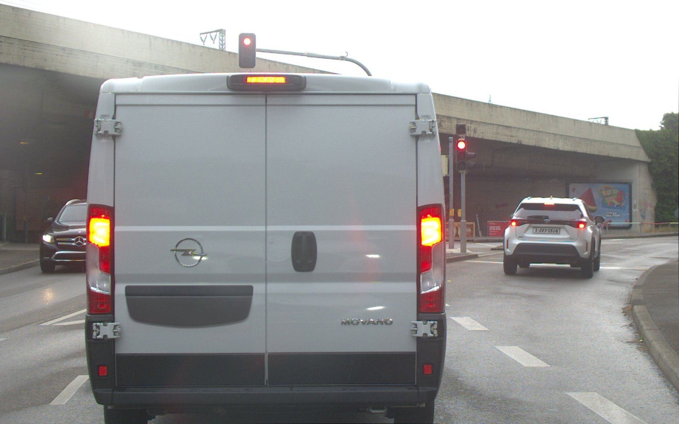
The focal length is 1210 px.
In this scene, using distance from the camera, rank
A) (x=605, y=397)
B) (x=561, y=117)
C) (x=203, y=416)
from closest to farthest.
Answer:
(x=203, y=416) → (x=605, y=397) → (x=561, y=117)

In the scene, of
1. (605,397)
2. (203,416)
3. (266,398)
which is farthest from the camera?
(605,397)

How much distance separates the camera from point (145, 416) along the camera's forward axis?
21.8 feet

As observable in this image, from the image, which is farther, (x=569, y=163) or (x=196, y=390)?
(x=569, y=163)

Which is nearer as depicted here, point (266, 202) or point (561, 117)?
point (266, 202)

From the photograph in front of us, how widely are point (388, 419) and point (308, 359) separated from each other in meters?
0.57

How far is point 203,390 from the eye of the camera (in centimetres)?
659

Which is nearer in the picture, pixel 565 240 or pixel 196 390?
pixel 196 390

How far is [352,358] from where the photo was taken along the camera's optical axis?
6.68m

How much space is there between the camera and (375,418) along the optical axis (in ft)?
22.3

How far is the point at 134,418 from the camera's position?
22.6 feet

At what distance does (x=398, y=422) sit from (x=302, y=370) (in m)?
0.96

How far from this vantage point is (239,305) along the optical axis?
6651mm

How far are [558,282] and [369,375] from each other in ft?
52.1

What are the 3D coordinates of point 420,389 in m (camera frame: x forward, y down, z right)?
(6.67, 0.99, 0.46)

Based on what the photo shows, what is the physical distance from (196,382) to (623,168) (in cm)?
6772

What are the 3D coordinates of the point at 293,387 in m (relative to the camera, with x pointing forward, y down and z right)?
(6.66, 0.98, -0.24)

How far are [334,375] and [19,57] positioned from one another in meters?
31.7

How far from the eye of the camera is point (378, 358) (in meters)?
6.72

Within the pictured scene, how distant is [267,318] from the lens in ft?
21.9

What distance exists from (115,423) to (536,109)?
2180 inches

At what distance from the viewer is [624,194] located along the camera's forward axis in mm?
71679

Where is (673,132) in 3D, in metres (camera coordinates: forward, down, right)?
(72.96, -4.49, 20.25)
